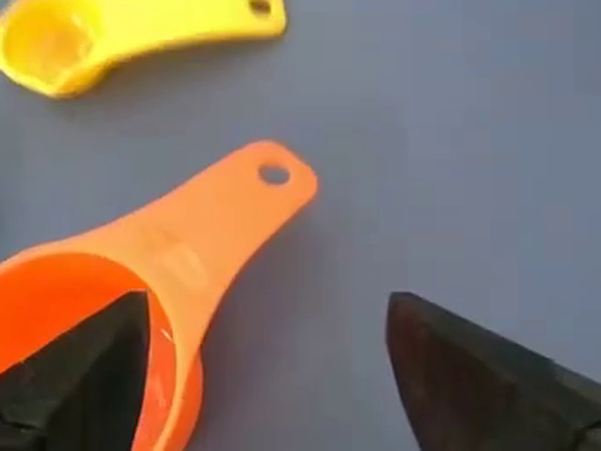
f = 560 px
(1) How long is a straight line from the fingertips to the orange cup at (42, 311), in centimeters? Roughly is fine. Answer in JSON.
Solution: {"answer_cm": 9}
